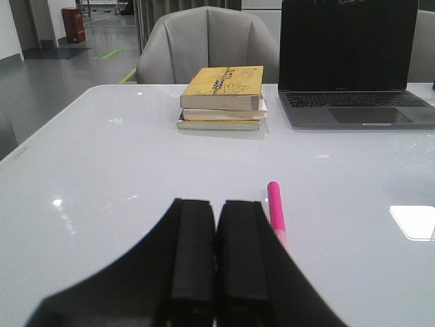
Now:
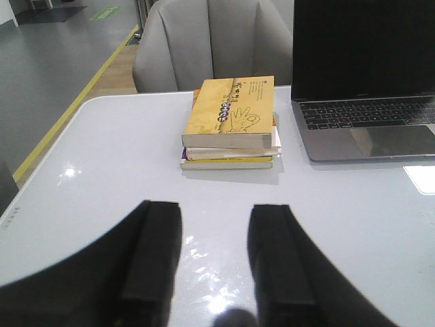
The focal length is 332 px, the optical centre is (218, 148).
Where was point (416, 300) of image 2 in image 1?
[379, 207]
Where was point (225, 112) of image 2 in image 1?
[219, 84]
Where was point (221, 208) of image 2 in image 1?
[212, 152]
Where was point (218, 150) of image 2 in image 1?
[211, 112]
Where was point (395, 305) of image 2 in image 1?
[360, 209]
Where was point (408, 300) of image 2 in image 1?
[372, 206]
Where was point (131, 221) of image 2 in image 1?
on the gripper
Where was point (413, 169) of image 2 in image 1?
[381, 134]
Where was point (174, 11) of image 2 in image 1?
[177, 25]
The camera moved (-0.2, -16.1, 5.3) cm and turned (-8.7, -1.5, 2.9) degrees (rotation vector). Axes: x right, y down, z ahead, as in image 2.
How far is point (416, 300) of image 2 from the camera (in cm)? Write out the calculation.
Same point in image 1: (379, 207)
Lens distortion: small
Without the rotation = (379, 207) rotated by (8.7, 1.5, -2.9) degrees = (389, 148)
Shift in y = 148 - 300 = -152 px
Pixels from centre = 148 - 148 = 0 px
Depth = (focal length · move down - pixels from centre · move ahead) / shift = (332 · (-16.1) - 0 · 5.3) / (-152) = (-5345.2 - 0) / (-152) = -5345.2 / (-152) = 35.2 cm
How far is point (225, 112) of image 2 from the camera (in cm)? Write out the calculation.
Same point in image 1: (219, 84)
Lens distortion: small
Without the rotation = (219, 84) rotated by (8.7, 1.5, -2.9) degrees = (223, 30)
Shift in y = 30 - 112 = -82 px
Pixels from centre = 30 - 148 = -118 px
Depth = (focal length · move down - pixels from centre · move ahead) / shift = (332 · (-16.1) - (-118) · 5.3) / (-82) = (-5345.2 - (-625.4)) / (-82) = -4719.8 / (-82) = 57.6 cm
